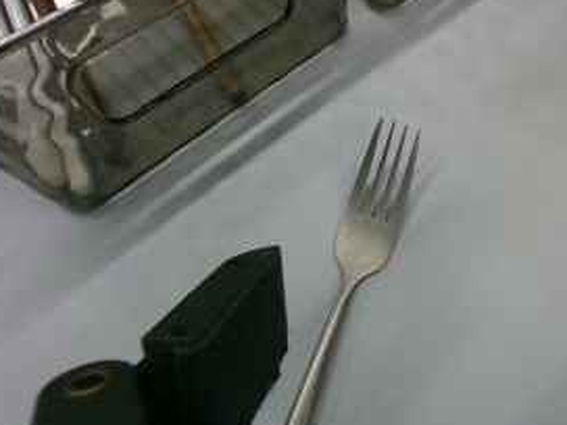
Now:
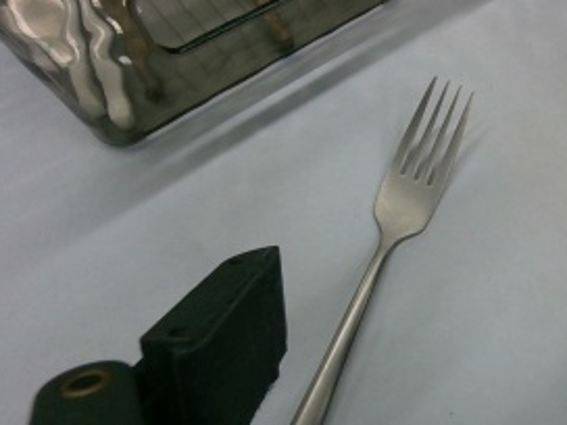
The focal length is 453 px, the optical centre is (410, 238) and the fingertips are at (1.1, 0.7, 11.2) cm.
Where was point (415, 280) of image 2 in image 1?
[379, 316]
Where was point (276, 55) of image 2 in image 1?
[230, 106]
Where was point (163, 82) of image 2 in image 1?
[120, 146]
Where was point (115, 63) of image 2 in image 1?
[72, 135]
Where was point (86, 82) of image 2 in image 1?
[45, 155]
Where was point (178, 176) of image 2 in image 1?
[142, 234]
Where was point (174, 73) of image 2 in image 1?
[131, 136]
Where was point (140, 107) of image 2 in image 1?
[100, 173]
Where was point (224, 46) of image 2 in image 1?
[178, 104]
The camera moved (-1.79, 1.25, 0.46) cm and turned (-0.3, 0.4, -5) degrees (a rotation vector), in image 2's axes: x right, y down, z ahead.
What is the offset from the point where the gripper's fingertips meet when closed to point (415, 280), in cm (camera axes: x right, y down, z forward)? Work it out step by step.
Same point in image 1: (379, 316)
Lens distortion: small
Without the rotation = (379, 316) rotated by (0.3, -0.4, 5) degrees = (369, 310)
Shift in x = 369 − 415 = -46 px
Pixels from centre = 369 − 410 = -41 px
Depth = (focal length × move right − pixels from centre × move ahead) / shift = (453 × (-1.79) − (-41) × 0.46) / (-46) = (-810.87 − (-18.86)) / (-46) = -792.01 / (-46) = 17.2 cm
Right of the camera = (x − centre x) × depth / focal length = (415 − 410) × 17.2 / 453 = 0.2 cm
Down from the camera = (y − centre y) × depth / focal length = (280 − 238) × 17.2 / 453 = 1.6 cm
From the fingertips = (right, down, depth) − fingertips = (0.2, 1.6, 17.2) − (1.1, 0.7, 11.2) = (-0.9, 0.9, 6.0) cm
Between the fingers? no
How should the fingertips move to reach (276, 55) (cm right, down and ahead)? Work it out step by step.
Same point in image 1: (230, 106)
Lens distortion: small
Without the rotation = (230, 106) rotated by (0.3, -0.4, 5) degrees = (238, 88)
Shift in x = 238 − 276 = -38 px
Pixels from centre = 238 − 410 = -172 px
Depth = (focal length × move right − pixels from centre × move ahead) / shift = (453 × (-1.79) − (-172) × 0.46) / (-38) = (-810.87 − (-79.12)) / (-38) = -731.75 / (-38) = 19.3 cm
Right of the camera = (x − centre x) × depth / focal length = (276 − 410) × 19.3 / 453 = -5.7 cm
Down from the camera = (y − centre y) × depth / focal length = (55 − 238) × 19.3 / 453 = -7.8 cm
From the fingertips = (right, down, depth) − fingertips = (-5.7, -7.8, 19.3) − (1.1, 0.7, 11.2) = (-6.8, -8.5, 8.1) cm
Between the fingers? no
